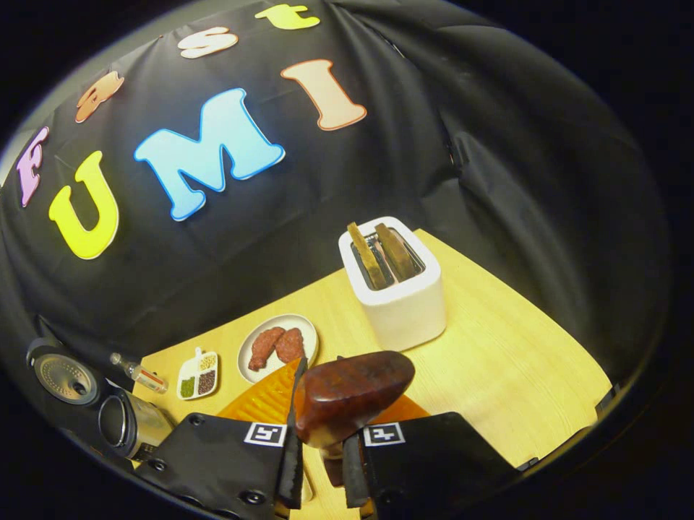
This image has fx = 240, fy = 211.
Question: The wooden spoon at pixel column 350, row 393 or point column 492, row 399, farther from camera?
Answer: Point column 492, row 399.

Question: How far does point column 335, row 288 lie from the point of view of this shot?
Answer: 57.5 cm.

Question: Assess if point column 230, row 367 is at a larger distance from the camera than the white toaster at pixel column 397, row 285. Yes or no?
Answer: Yes.

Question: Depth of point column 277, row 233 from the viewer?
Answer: 60.7 cm.

